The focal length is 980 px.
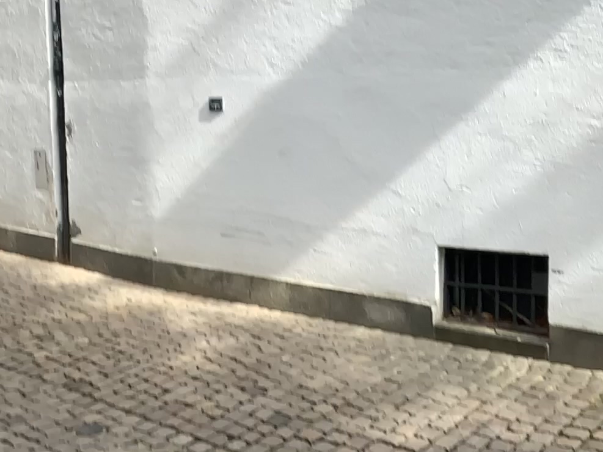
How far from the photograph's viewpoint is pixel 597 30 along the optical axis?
14.8ft

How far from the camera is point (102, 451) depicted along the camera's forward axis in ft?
13.5

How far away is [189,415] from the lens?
455 cm

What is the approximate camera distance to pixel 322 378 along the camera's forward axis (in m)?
4.97

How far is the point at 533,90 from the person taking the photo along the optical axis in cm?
473

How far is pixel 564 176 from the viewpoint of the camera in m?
4.69

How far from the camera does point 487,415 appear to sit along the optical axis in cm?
442

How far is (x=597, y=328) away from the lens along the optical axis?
4.68m
